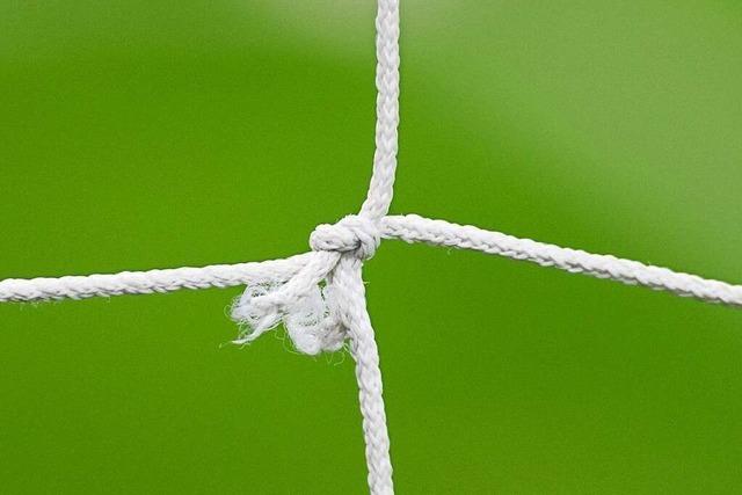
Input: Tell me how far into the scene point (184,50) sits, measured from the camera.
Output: 26.6 cm.
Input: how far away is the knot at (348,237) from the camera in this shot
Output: 24.1 cm.
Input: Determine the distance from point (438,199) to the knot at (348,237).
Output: 3.5 cm.
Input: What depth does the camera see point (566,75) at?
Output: 26.8 cm.
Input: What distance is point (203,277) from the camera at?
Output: 24.0 cm.
